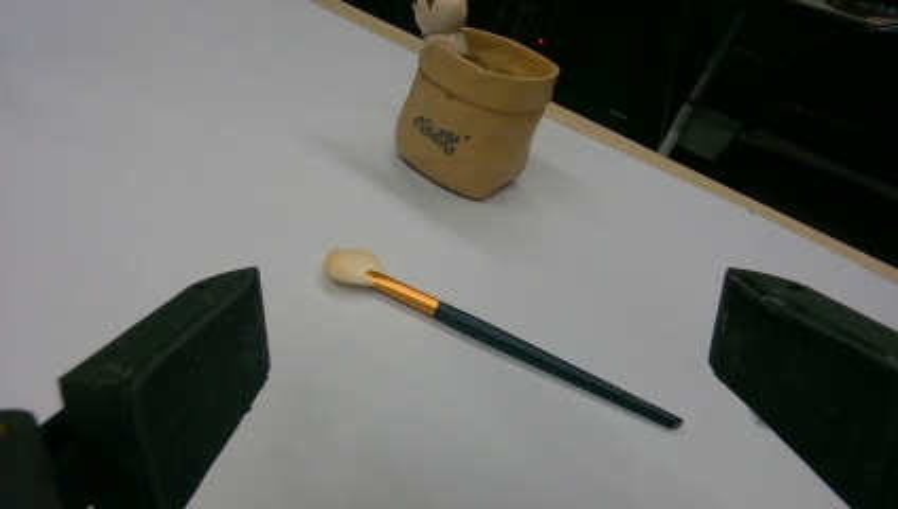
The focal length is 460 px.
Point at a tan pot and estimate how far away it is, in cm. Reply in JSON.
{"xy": [477, 98], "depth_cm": 23.9}
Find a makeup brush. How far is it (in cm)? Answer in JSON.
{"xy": [350, 264], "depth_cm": 20.2}
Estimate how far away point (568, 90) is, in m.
1.953
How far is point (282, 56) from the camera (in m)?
0.387
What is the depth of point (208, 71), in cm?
33.8
